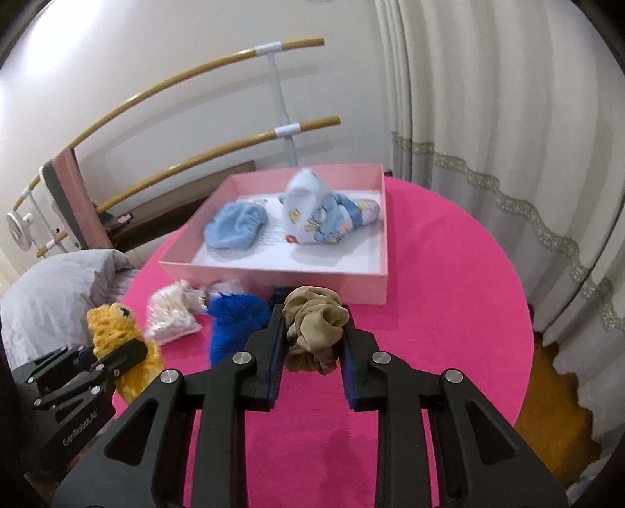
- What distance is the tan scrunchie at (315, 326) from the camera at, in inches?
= 3.1
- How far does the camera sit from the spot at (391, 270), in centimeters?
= 27.4
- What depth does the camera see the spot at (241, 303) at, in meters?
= 0.194
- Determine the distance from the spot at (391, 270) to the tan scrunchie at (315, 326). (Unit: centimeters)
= 21.6
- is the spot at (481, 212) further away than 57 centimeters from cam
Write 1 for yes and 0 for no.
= 1
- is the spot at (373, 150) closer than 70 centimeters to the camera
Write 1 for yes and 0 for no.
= 0
